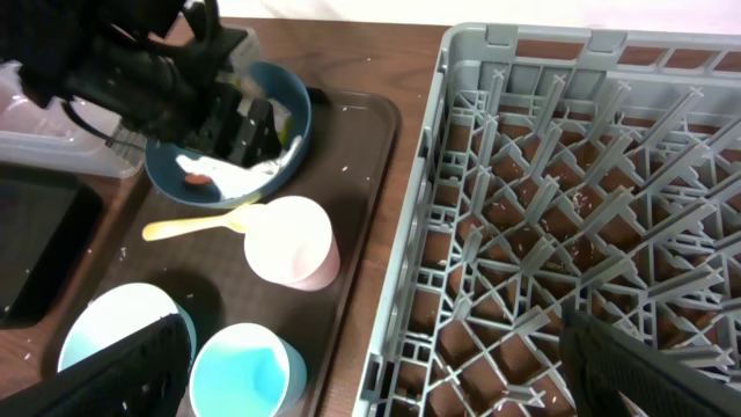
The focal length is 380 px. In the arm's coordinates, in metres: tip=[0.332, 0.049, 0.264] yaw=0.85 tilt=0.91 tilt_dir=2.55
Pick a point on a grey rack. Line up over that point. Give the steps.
Grey rack: at (572, 202)
Spot straight below the gripper: (415, 382)
Gap right in the image ≈ 0.162 m
Gap up in the image ≈ 0.162 m
Image right, in the arm's axes = (cos(yaw), sin(yaw)) = (cos(0.85), sin(0.85)) = (0.660, 0.751)
Image up, in the arm's axes = (-sin(yaw), cos(yaw)) = (-0.751, 0.660)
Move = gap right × image right + gap up × image up = 0.162 × (0.660, 0.751) + 0.162 × (-0.751, 0.660) = (-0.015, 0.229) m
Goal = tip + move = (0.332, 0.049) + (-0.015, 0.229) = (0.317, 0.278) m
Length of the move = √((-0.015)² + 0.229²) = 0.229 m
Lined up to begin with (within 0.02 m)? 0.229 ≥ 0.02, so no
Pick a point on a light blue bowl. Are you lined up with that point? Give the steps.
Light blue bowl: at (248, 375)
Spot straight below the gripper: (415, 382)
Gap right in the image ≈ -0.151 m
Gap up in the image ≈ 0.004 m
Image right, in the arm's axes = (cos(yaw), sin(yaw)) = (cos(0.85), sin(0.85)) = (0.660, 0.751)
Image up, in the arm's axes = (-sin(yaw), cos(yaw)) = (-0.751, 0.660)
Move = gap right × image right + gap up × image up = -0.151 × (0.660, 0.751) + 0.004 × (-0.751, 0.660) = (-0.103, -0.111) m
Goal = tip + move = (0.332, 0.049) + (-0.103, -0.111) = (0.229, -0.062) m
Length of the move = √((-0.103)² + (-0.111)²) = 0.151 m
Lined up (within 0.02 m)? 0.151 ≥ 0.02, so no
